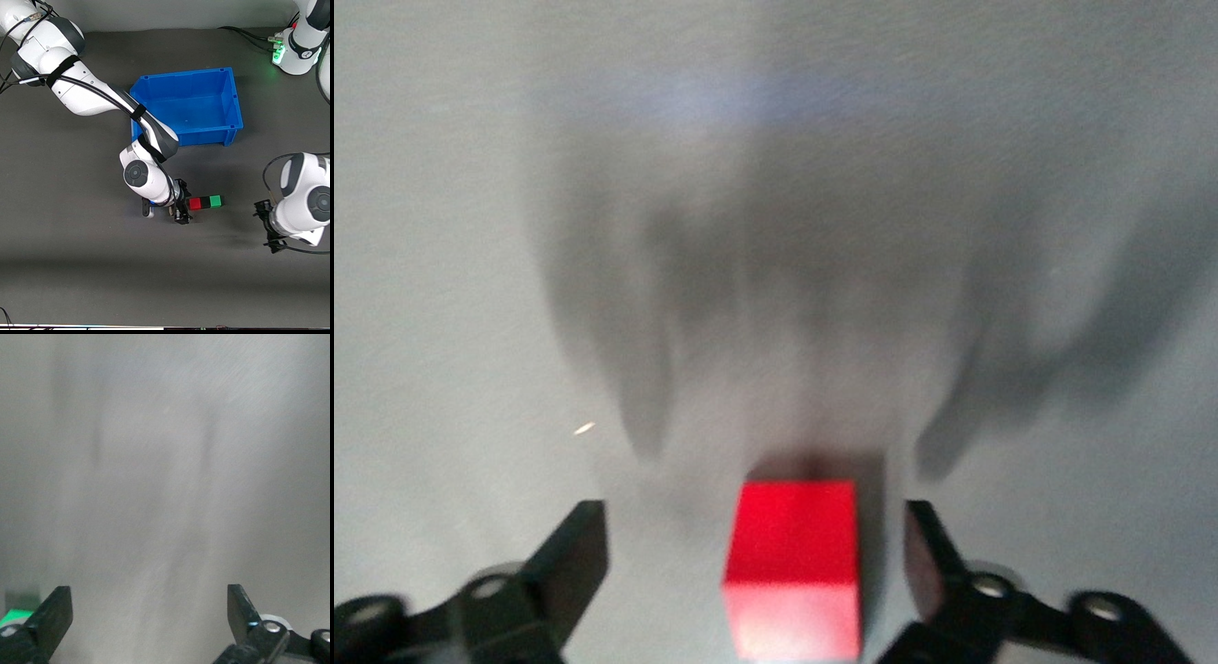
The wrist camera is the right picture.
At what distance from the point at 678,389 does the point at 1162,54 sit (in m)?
0.13

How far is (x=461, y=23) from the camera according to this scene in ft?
0.35

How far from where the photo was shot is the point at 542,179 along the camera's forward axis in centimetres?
12.3

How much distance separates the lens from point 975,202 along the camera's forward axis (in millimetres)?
117

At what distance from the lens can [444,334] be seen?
0.15 metres

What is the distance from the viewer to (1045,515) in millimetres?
163

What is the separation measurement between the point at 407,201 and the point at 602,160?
5.2 centimetres

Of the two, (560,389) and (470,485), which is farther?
(470,485)

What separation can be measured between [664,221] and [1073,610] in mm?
115

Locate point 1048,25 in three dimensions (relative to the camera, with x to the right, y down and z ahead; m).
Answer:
(0.050, -0.057, 0.099)

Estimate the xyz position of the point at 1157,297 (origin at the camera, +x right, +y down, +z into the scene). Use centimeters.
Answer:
(8.8, -0.9, 12.4)

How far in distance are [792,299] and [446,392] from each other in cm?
11.0

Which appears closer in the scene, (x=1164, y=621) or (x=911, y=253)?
(x=911, y=253)

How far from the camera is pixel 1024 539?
169 mm

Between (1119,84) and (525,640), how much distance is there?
0.14 meters

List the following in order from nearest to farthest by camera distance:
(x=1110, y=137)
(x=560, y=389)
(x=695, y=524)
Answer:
(x=1110, y=137) < (x=560, y=389) < (x=695, y=524)

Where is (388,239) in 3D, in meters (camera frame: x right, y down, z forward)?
(-0.099, -0.024, 0.134)

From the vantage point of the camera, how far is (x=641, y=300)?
13.7 cm

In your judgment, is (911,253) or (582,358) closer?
(911,253)

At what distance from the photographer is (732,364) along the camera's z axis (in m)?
0.14

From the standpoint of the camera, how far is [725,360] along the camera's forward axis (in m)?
0.14

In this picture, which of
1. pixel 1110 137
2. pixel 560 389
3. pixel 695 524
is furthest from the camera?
pixel 695 524

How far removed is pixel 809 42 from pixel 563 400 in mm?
116
